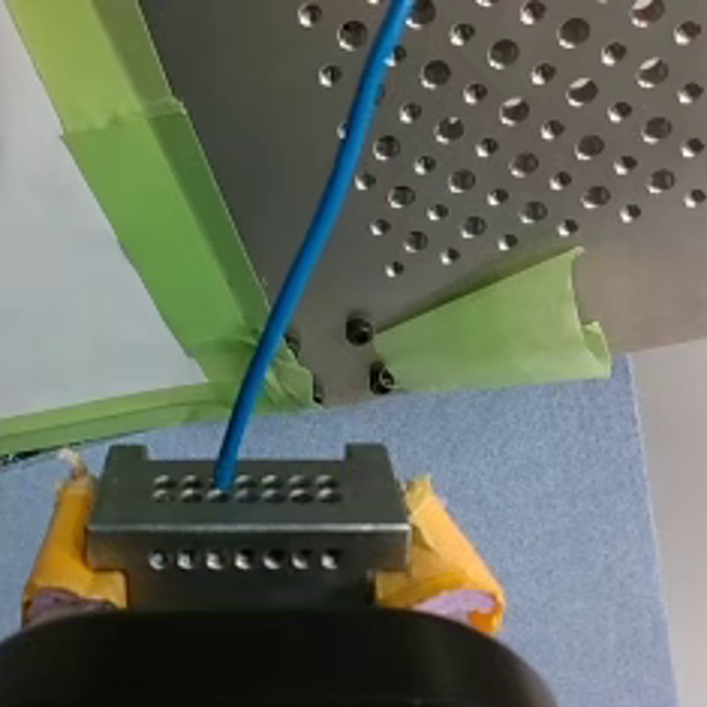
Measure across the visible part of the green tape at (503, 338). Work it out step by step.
Real size ~ 7.3 cm
Opposite edges: (391, 371), (576, 316)
Apparent size = sqrt((576 - 391)**2 + (371 - 316)**2) = 193 px
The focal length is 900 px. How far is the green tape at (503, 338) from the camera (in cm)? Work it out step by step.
Depth = focal length * real size / apparent size = 900 * 7.3 / 193 = 34.0 cm
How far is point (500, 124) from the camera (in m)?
0.290
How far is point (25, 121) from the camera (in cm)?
30.6
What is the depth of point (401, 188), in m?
0.315
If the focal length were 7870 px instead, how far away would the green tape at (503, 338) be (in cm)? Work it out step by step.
Depth = focal length * real size / apparent size = 7870 * 7.3 / 193 = 297.7 cm
